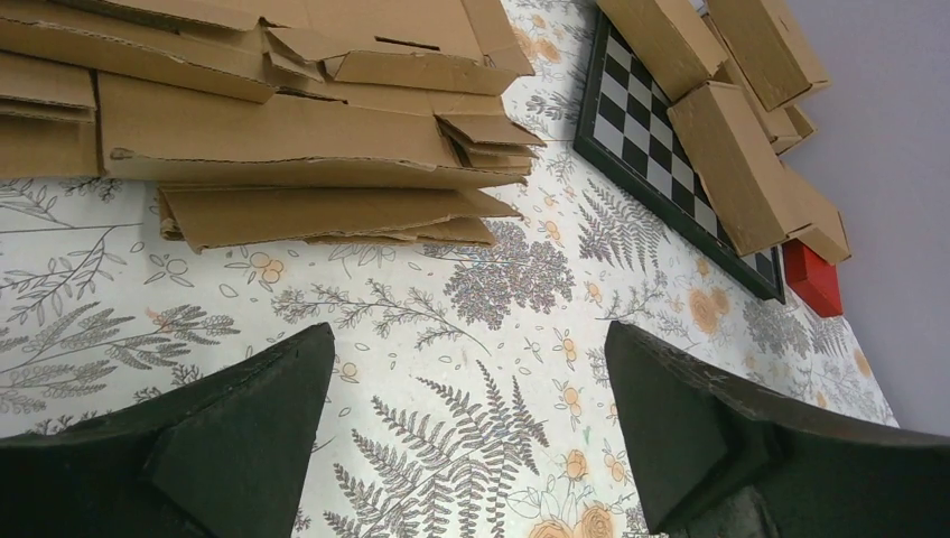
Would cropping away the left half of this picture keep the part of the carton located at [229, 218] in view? no
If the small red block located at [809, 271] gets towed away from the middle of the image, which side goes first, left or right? right
